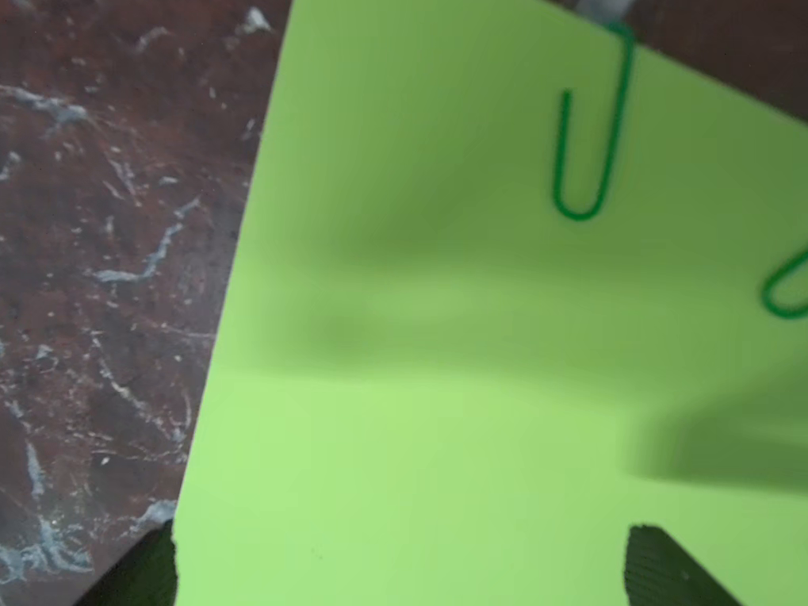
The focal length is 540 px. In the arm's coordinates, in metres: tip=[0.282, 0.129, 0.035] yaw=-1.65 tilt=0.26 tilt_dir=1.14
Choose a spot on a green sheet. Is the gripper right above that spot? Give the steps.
Green sheet: pixel (494, 382)
Spot straight below the gripper: (431, 450)
Error right in the image ≈ 0.013 m
Error up in the image ≈ 0.019 m
Image right, in the arm's axes = (cos(yaw), sin(yaw)) = (cos(-1.65), sin(-1.65)) = (-0.079, -0.997)
Image up, in the arm's axes = (-sin(yaw), cos(yaw)) = (0.997, -0.079)
Move = error right × image right + error up × image up = 0.013 × (-0.079, -0.997) + 0.019 × (0.997, -0.079) = (0.018, -0.014) m
Target = tip + move = (0.282, 0.129) + (0.018, -0.014) = (0.300, 0.115) m
Distance to move = √(0.018² + (-0.014)²) = 0.023 m
Lined up (within 0.02 m)? 0.023 ≥ 0.02, so no
